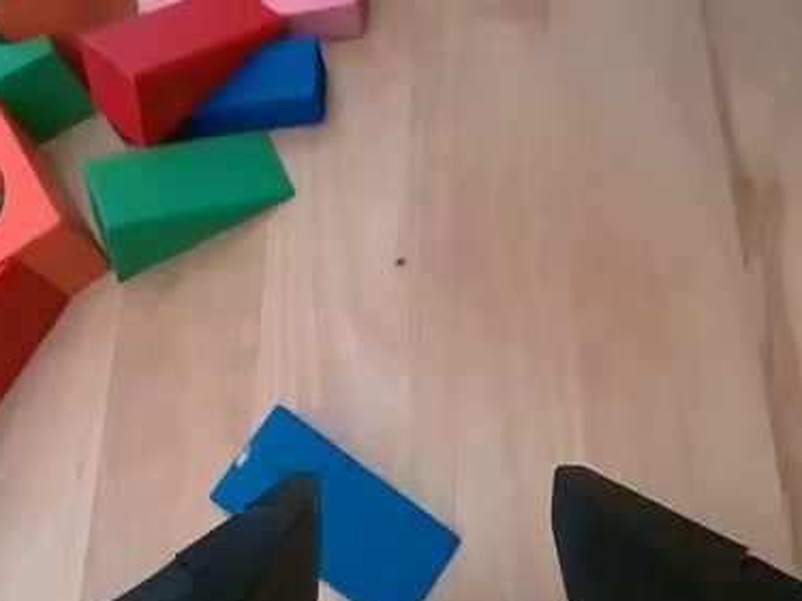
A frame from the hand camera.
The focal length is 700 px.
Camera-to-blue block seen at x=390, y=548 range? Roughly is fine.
approximately 178 mm
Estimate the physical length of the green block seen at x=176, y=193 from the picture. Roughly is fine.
approximately 62 mm
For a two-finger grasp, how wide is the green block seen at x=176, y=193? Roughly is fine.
approximately 32 mm
